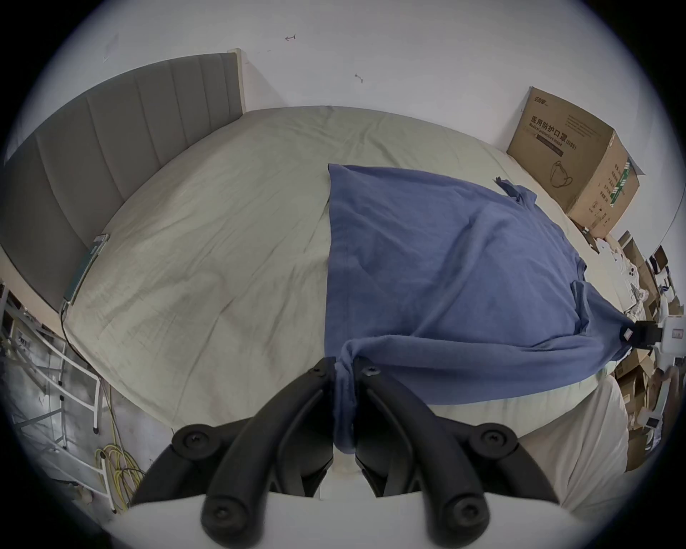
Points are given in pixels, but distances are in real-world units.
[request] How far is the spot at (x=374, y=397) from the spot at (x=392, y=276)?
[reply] around 14.9cm
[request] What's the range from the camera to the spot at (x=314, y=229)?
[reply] around 24.1cm
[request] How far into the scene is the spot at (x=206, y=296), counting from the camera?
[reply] around 17.8cm
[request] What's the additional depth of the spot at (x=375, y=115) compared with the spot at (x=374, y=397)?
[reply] around 61.4cm
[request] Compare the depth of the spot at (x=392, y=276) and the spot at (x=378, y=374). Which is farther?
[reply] the spot at (x=392, y=276)
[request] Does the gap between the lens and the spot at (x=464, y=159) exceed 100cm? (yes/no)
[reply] no
